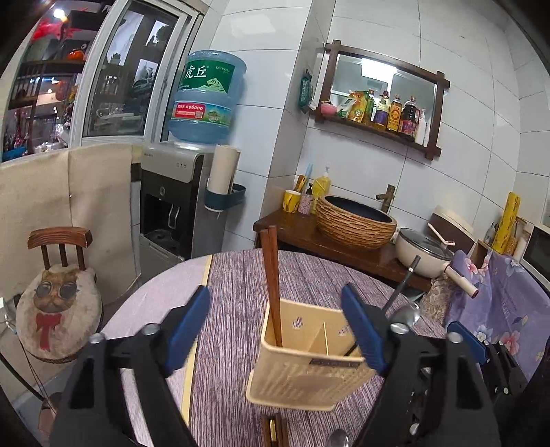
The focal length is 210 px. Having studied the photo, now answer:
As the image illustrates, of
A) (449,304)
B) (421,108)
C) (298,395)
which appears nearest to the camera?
(298,395)

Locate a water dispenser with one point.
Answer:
(178, 203)

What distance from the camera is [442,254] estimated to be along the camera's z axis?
62.6 centimetres

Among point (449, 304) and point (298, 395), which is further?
point (449, 304)

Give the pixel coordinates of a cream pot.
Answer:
(422, 253)

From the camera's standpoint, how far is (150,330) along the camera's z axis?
68 millimetres

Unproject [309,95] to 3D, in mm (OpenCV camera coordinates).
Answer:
(152, -605, 800)

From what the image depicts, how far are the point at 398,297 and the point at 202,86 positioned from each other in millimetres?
948

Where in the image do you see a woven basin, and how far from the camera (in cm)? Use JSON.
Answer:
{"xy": [355, 222], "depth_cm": 74.1}

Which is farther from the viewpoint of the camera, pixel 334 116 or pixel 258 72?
pixel 334 116

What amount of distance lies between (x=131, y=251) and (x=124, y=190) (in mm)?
295

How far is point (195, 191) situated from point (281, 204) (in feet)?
1.739

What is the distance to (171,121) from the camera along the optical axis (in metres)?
0.664

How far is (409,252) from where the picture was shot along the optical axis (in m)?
0.696

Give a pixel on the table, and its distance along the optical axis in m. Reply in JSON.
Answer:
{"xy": [237, 285], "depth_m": 0.452}

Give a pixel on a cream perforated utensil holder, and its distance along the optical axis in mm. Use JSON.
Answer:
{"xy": [302, 364], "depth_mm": 166}

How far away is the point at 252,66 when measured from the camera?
2.353ft

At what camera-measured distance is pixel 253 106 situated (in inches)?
30.56

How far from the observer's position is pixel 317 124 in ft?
3.513

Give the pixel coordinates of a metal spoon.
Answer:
[338,438]

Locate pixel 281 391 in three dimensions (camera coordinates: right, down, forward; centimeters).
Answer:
(0.6, 19.1, 19.6)

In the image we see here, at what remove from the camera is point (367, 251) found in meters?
0.819

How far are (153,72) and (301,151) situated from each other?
0.901m
